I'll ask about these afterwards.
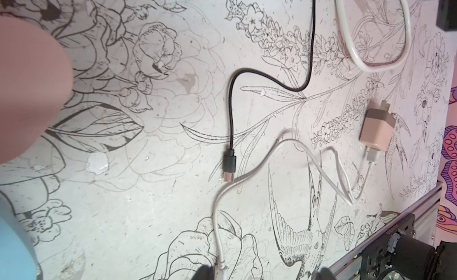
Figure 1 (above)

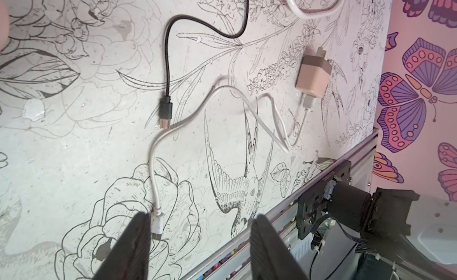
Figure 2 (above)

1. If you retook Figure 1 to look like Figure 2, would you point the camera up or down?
down
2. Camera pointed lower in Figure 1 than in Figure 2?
no
